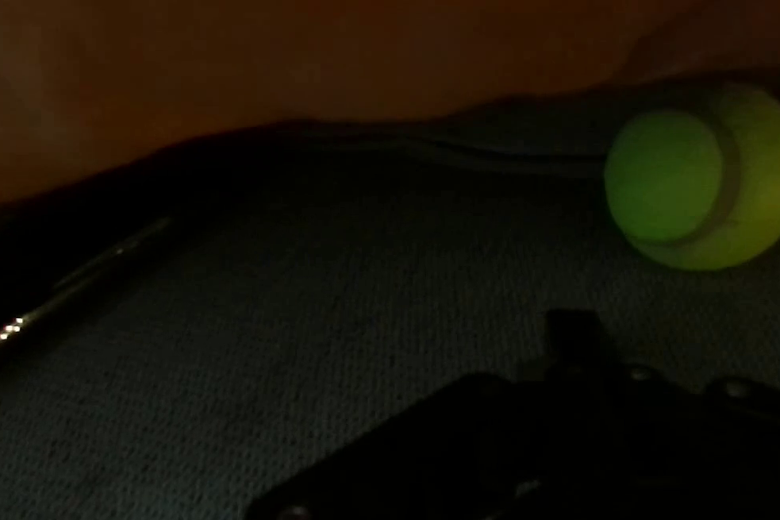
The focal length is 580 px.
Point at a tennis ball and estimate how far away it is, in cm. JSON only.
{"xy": [708, 179], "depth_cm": 17.5}
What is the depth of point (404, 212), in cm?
23.9
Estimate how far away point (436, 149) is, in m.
0.25
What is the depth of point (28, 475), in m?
0.18
